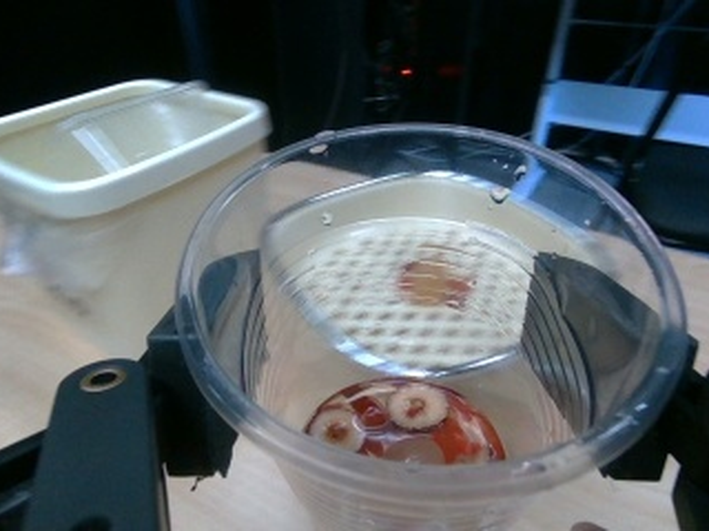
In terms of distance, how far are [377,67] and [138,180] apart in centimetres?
188.5

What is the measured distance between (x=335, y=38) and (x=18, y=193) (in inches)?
54.67

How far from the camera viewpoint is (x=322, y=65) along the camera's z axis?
1543mm

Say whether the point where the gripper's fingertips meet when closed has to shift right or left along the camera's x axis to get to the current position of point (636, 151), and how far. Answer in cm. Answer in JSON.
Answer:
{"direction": "right", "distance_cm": 48.3}

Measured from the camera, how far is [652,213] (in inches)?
33.66

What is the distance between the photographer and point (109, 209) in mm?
250

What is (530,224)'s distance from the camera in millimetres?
123

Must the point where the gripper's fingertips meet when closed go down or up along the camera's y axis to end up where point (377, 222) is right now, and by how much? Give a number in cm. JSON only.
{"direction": "up", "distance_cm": 1.9}

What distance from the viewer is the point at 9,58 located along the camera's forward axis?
1.197m

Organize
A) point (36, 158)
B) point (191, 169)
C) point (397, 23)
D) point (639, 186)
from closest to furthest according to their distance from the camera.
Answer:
point (191, 169) → point (36, 158) → point (639, 186) → point (397, 23)

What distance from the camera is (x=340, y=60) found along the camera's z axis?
4.958 feet

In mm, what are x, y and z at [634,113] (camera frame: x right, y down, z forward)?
(951, -516, 1638)

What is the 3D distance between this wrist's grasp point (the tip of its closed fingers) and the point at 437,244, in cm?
4.1

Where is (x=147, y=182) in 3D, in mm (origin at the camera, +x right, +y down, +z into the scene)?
(-114, -46, 263)

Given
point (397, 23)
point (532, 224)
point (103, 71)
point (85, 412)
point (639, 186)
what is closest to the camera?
point (85, 412)

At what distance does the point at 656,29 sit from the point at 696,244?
110.6 centimetres

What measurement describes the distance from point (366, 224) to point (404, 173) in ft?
0.064

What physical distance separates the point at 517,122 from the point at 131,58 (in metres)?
1.417

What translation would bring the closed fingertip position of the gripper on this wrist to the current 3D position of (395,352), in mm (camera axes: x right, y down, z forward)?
(7, 23, 52)

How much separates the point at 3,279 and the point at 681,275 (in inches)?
23.22

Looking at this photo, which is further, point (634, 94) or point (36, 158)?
point (634, 94)

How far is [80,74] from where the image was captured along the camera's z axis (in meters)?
1.357

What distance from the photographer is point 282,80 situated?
5.342 ft

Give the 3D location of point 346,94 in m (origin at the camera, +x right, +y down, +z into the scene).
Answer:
(-0.026, -0.569, 1.591)

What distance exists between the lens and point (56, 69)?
129.8 cm

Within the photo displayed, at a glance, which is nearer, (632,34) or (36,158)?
(36,158)

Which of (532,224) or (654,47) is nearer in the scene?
(532,224)
